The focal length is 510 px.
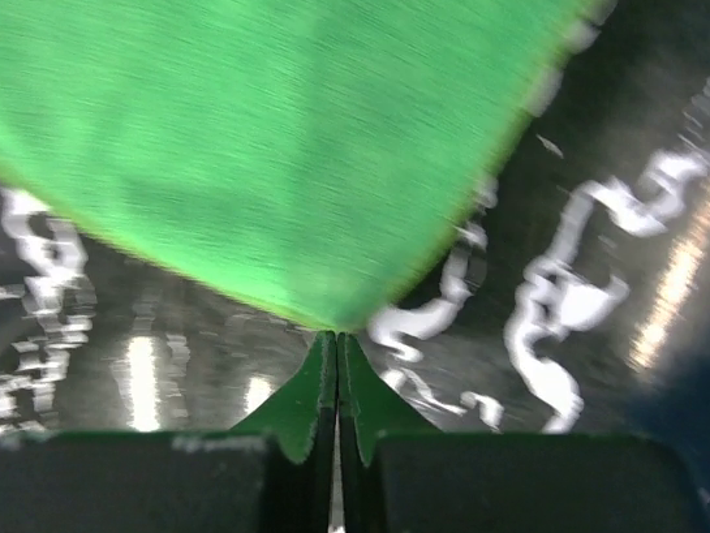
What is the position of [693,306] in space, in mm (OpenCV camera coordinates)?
(87, 10, 132)

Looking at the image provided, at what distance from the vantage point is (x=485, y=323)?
0.147m

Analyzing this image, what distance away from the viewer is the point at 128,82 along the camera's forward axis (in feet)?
0.453

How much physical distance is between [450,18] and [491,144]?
0.096ft

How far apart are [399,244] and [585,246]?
0.048 metres

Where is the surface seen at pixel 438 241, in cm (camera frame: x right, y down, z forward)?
(2.2, -0.6, 13.4)

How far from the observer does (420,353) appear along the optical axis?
0.513 ft

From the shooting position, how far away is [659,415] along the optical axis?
0.480 feet

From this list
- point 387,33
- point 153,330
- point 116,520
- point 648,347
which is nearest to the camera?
point 116,520

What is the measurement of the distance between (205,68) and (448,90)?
6.3 centimetres

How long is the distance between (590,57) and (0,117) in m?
0.164

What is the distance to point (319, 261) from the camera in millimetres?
143

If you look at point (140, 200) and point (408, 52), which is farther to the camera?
point (140, 200)

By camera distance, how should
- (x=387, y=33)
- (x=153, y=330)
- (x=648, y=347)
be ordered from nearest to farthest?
1. (x=387, y=33)
2. (x=648, y=347)
3. (x=153, y=330)

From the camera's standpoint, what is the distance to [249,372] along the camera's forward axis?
0.575 ft

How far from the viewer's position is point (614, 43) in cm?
11.3

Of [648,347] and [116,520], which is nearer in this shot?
[116,520]

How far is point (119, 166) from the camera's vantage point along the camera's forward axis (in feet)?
0.490

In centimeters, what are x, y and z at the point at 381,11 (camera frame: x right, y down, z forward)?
(0.6, -5.8, 11.7)

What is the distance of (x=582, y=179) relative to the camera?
12.6 centimetres

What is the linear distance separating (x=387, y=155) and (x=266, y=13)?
0.147ft
